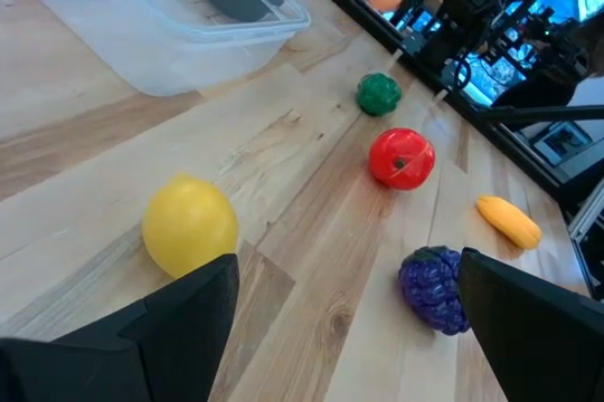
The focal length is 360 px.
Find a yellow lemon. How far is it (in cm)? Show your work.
Location: (190, 227)
Endpoints: (145, 242), (230, 202)
Apparent span = √((230 - 145)² + (242 - 202)²) = 94 px
Physical span ≈ 4.2 cm
Distance = focal length × physical span / apparent span = 360 × 4.2 / 94 = 16.1 cm
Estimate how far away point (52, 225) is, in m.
0.16
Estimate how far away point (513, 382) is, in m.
0.08
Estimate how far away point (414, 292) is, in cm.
25.1
